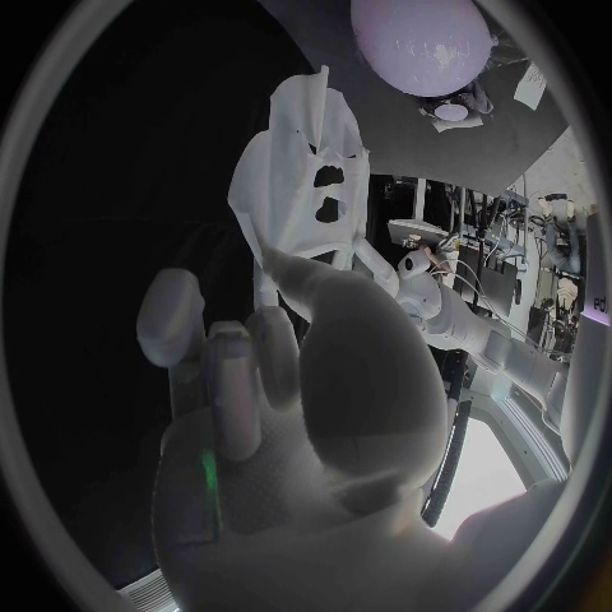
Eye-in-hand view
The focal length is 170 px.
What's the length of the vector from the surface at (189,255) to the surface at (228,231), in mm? approx. 153 mm
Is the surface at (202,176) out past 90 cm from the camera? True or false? false
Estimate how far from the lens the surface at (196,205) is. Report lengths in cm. approx. 41.1 cm
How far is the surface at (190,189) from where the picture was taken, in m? approx. 0.379 m
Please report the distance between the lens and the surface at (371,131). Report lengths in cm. approx. 41.9 cm
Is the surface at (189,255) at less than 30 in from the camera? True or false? true
